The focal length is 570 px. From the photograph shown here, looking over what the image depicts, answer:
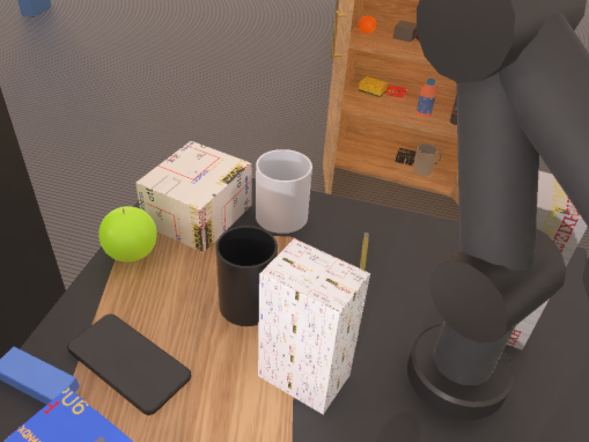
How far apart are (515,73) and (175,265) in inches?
20.70

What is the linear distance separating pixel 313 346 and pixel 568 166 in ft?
0.940

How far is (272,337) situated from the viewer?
24.07 inches

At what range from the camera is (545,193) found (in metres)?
0.623

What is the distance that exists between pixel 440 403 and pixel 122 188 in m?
1.851

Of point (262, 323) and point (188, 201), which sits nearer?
point (262, 323)

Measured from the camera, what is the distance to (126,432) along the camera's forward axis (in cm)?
61.0

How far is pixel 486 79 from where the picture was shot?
0.466 m

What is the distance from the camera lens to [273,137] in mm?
2587

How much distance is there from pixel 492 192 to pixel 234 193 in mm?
435

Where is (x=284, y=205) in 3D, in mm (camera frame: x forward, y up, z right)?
(840, 23, -16)

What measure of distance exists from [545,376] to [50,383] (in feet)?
1.921

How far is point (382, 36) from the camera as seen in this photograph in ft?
7.055

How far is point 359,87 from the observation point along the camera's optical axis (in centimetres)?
236.2

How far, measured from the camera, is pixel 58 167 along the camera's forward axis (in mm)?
2335

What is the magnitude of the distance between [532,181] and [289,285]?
236mm

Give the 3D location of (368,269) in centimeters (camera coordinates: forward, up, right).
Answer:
(82.6, -6.9, 10.6)

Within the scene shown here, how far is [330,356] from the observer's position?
0.573 metres

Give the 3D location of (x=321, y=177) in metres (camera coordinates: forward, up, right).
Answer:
(2.368, 0.178, 0.108)
